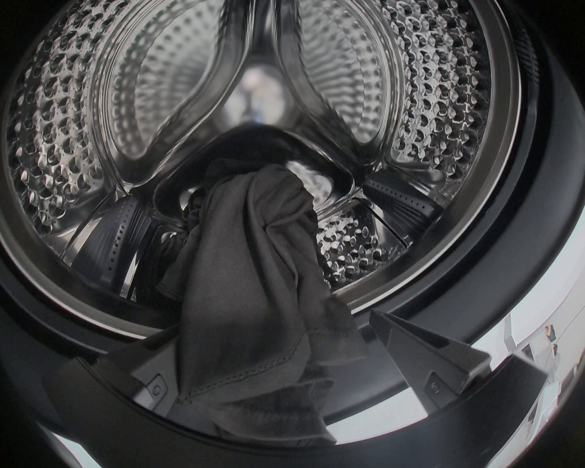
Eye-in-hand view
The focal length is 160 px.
> Is the spot at pixel 332,246 in front of the spot at pixel 391,201, as seen from the camera?
(A) No
(B) Yes
A
> Is the spot at pixel 356,119 in front of the spot at pixel 323,206, as seen from the camera?
(A) Yes
(B) No
A
> How far away does the spot at pixel 154,231 sit from the point where this was shot?
(A) 212mm
(B) 142mm
A
> depth of the spot at pixel 149,204
(A) 54mm
(B) 210mm
(C) 413mm
(D) 107mm
B
